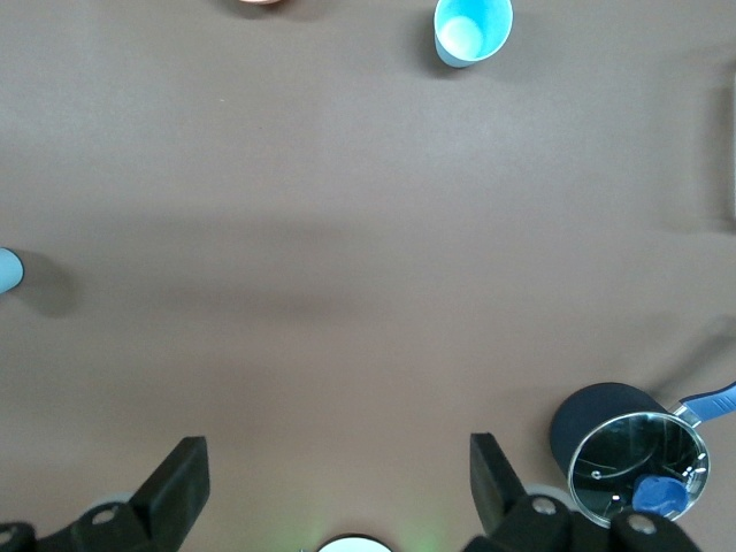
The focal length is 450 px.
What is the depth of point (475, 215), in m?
0.561
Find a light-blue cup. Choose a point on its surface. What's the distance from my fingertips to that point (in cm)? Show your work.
Where the fingertips would meet: at (341, 439), depth: about 16.4 cm
Light-blue cup: at (12, 267), depth: about 57.5 cm
Ahead = object depth - fingertip depth = 57.5 - 16.4 = 41.1 cm
Right of the fingertips: about -45.8 cm
Down from the fingertips: about -7.3 cm
Total distance = sqrt(ahead^2 + right^2 + down^2) = sqrt(41.1^2 + (-45.8)^2 + (-7.3)^2) = 62.0 cm
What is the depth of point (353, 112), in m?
0.537
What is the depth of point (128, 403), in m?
0.642
